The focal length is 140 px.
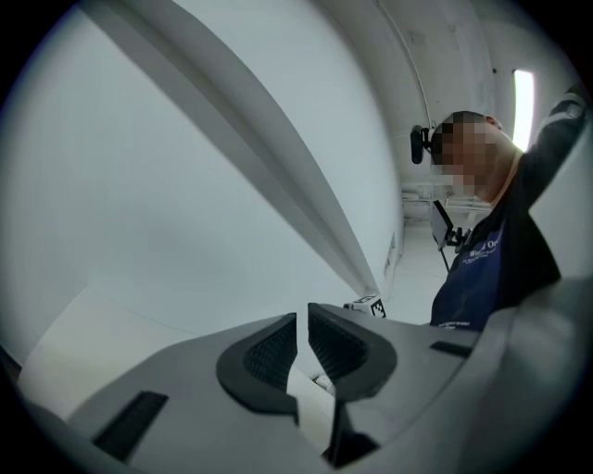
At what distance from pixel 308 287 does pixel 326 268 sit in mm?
186

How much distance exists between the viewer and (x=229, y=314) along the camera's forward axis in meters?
0.452

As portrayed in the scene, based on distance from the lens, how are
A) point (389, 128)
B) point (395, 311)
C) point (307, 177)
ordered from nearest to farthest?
point (307, 177) → point (389, 128) → point (395, 311)

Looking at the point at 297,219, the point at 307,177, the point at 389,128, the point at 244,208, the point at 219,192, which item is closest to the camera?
the point at 219,192

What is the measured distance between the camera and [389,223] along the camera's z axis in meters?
1.364

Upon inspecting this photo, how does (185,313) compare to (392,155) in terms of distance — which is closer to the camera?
(185,313)

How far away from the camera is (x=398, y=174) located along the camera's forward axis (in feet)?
5.526

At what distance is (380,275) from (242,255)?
140.9cm

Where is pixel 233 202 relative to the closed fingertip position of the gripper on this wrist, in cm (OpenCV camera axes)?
(-22.8, -16.4, 32.0)

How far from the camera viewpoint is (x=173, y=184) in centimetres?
29.8

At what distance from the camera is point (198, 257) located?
371 mm

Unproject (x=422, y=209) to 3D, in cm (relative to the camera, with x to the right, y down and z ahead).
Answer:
(216.6, -45.7, 195.5)

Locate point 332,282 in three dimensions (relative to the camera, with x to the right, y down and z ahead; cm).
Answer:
(23.1, 33.4, 94.2)

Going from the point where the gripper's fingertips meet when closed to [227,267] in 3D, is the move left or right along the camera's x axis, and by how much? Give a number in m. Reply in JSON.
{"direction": "left", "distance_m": 0.253}

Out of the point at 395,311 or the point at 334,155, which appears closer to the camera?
the point at 334,155

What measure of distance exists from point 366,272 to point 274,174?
1080mm

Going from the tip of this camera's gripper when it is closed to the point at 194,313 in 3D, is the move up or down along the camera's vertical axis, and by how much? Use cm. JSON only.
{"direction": "down", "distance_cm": 20.5}

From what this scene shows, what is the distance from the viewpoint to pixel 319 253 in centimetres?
78.9

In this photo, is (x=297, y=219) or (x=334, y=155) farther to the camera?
(x=297, y=219)

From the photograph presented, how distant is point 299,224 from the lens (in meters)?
0.656

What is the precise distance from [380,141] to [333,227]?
959mm

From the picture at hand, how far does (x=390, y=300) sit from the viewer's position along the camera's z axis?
6.162 feet

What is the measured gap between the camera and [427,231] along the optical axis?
2066mm

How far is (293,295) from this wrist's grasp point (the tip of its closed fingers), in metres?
0.625

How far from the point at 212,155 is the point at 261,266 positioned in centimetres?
42.7

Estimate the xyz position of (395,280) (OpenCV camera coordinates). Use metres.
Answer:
(1.596, 0.758, 2.001)

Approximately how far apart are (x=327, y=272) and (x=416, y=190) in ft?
6.879
